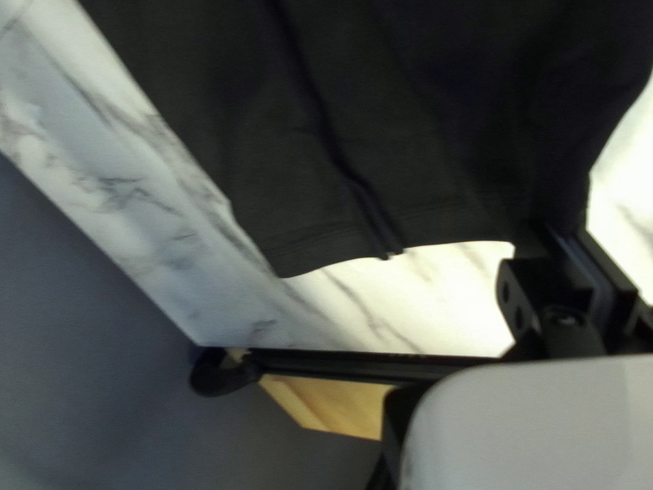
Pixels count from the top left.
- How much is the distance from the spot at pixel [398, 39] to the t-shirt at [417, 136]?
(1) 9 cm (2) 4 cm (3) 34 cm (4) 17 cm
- 2
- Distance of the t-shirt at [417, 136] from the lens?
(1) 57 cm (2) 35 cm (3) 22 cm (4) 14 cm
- 3
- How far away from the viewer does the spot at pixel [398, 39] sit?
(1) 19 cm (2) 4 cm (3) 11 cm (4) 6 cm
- 1
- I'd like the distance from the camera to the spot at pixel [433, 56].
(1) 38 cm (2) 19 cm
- 2
